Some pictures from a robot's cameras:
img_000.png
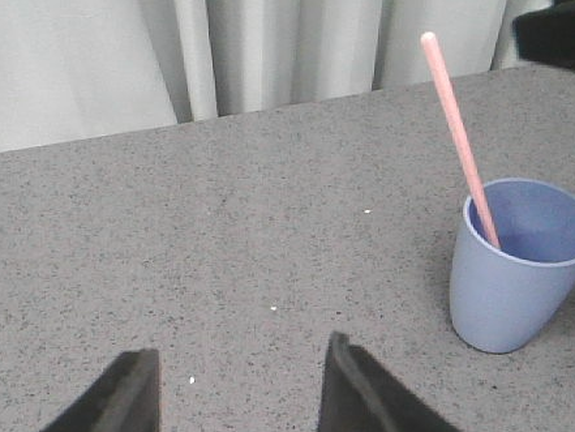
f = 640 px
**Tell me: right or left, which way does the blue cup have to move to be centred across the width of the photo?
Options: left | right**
left

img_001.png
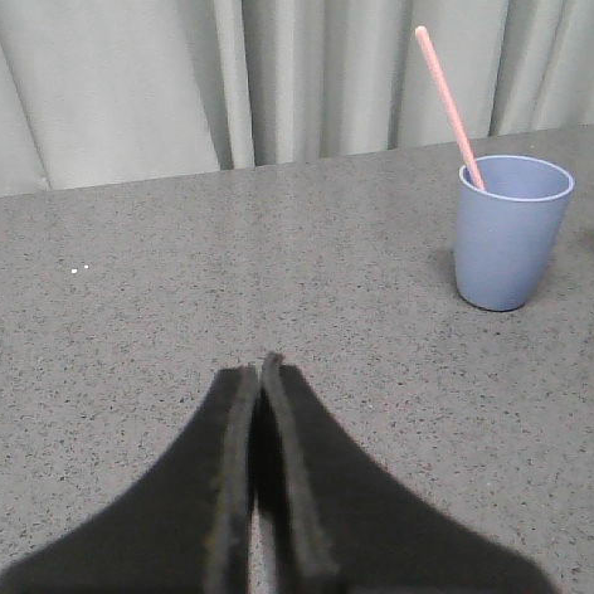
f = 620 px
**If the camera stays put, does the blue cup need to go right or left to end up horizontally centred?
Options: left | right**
left

